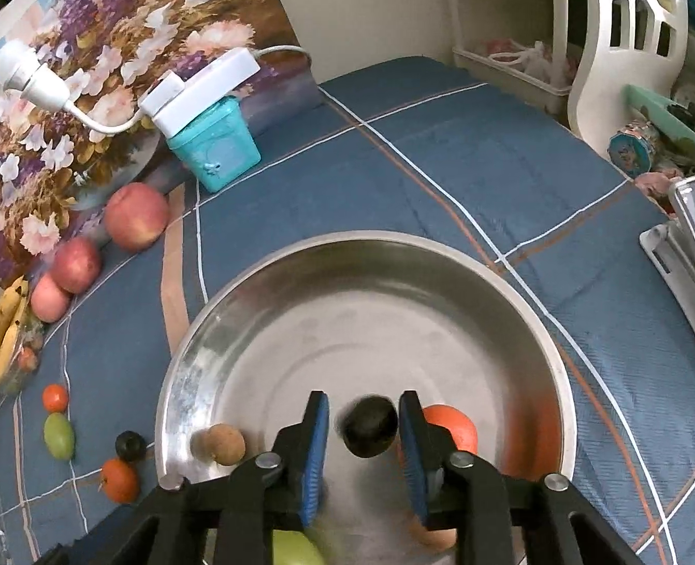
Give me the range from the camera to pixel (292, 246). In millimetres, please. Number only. 203
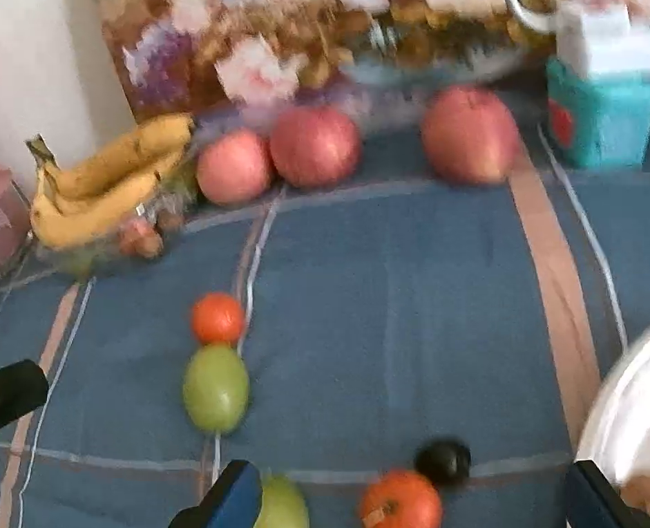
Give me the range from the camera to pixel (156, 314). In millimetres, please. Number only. 325
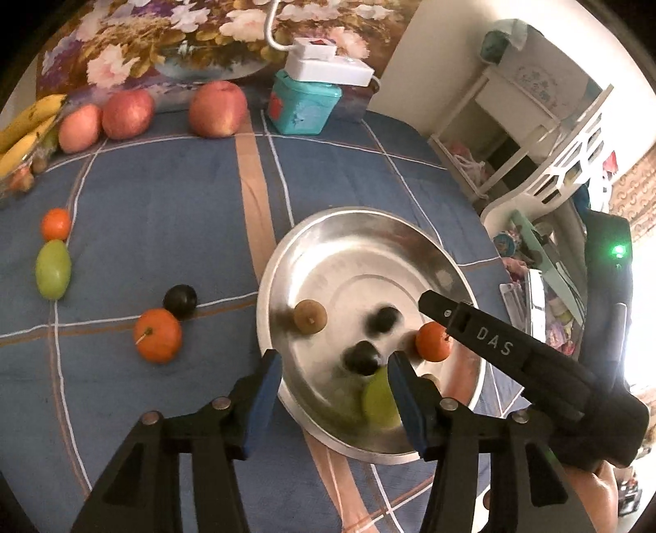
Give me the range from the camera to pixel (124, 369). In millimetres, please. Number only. 131
